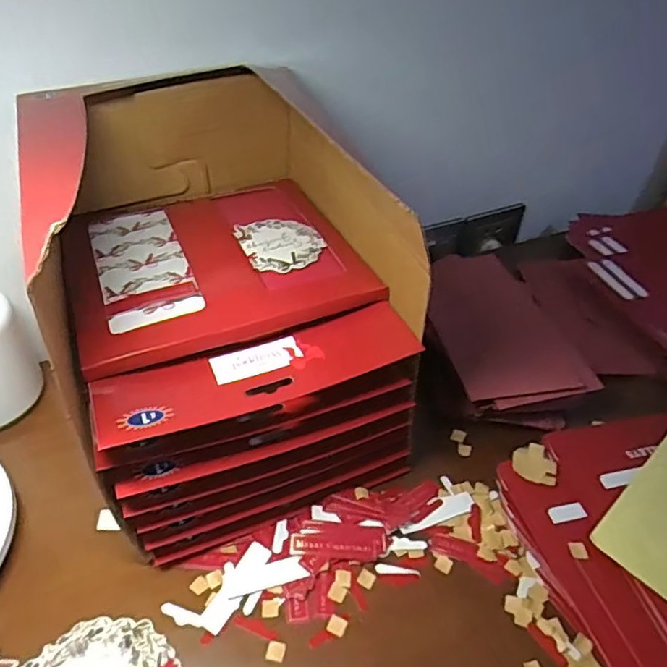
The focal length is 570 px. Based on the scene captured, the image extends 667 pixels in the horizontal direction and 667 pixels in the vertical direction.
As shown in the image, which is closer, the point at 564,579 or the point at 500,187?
the point at 564,579

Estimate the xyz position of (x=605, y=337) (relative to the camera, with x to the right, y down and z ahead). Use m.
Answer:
(0.265, 0.004, 0.561)

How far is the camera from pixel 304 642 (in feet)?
1.140

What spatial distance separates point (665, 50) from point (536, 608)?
59.6 centimetres

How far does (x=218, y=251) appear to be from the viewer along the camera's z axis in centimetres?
39.4

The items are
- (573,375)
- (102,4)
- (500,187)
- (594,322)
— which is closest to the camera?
(573,375)

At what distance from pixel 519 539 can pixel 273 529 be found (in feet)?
0.549

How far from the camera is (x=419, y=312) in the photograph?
0.345 meters

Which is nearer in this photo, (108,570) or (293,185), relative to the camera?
(108,570)

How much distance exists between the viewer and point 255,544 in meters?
0.384

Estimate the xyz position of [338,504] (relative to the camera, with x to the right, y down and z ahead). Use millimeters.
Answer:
(4, 122, 407)

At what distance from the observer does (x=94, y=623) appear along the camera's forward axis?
0.343 metres

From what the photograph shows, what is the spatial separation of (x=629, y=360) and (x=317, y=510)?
33.7cm

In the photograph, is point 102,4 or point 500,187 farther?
point 500,187

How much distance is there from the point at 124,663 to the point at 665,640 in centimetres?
31.1

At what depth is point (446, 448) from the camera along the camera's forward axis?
0.457 meters

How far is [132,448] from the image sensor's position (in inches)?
12.56

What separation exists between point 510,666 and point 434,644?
0.045 m

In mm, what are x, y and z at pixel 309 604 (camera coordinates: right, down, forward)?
(-15, 171, 361)

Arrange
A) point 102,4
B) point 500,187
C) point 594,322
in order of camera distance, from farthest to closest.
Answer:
point 500,187
point 102,4
point 594,322

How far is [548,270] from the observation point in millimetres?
615

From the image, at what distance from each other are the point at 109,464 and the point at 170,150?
0.833ft

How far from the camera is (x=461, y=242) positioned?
67.6cm
